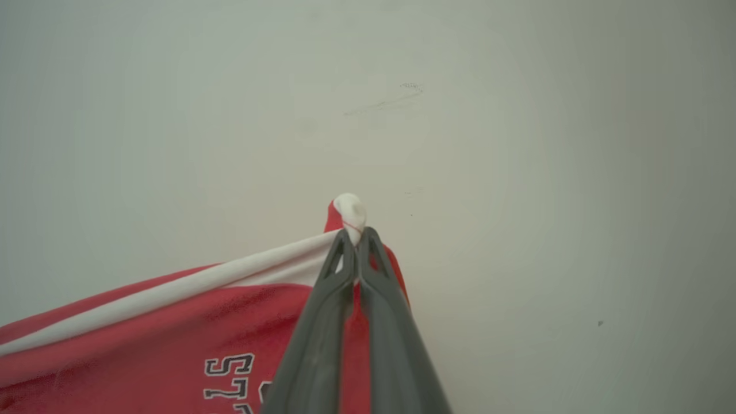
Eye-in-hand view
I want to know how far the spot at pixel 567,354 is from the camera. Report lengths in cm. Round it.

26 cm

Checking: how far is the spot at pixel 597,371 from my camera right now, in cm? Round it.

26 cm

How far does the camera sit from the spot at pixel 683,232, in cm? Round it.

25 cm

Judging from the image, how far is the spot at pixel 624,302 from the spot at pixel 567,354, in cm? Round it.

7 cm

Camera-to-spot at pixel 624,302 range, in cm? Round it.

26 cm

